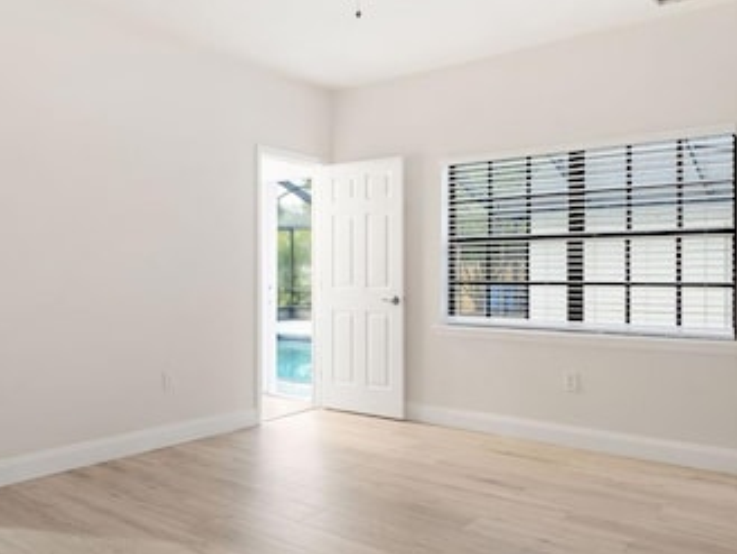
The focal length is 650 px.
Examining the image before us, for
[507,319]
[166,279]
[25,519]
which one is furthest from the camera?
[507,319]

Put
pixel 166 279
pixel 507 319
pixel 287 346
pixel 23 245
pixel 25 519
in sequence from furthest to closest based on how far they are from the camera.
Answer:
1. pixel 287 346
2. pixel 507 319
3. pixel 166 279
4. pixel 23 245
5. pixel 25 519

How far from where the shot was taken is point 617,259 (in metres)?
4.69

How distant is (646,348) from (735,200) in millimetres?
1046

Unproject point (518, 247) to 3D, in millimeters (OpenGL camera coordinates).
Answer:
(1098, 220, -5081)

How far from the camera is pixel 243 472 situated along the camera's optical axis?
3.84 metres

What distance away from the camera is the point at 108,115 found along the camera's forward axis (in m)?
3.99

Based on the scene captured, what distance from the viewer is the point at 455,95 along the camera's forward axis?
17.1 ft

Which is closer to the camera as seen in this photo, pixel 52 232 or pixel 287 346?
pixel 52 232

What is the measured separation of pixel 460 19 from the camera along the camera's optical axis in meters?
4.27

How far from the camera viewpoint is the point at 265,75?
17.0 ft

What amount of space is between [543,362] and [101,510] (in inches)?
124

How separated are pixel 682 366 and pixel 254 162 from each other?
3291 millimetres

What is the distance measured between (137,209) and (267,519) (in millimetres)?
2208

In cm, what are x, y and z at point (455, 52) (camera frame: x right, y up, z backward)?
(62, 165, -492)

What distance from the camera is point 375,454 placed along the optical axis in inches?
171

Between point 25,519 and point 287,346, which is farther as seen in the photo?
point 287,346

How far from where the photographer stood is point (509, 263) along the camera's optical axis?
16.8ft

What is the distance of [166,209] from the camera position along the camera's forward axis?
4368mm

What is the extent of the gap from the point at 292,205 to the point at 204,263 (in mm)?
6065

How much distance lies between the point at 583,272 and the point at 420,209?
1.35 metres

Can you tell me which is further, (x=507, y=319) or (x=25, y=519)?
(x=507, y=319)

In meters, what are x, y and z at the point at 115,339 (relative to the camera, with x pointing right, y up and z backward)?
(-1.65, -0.41, -4.03)
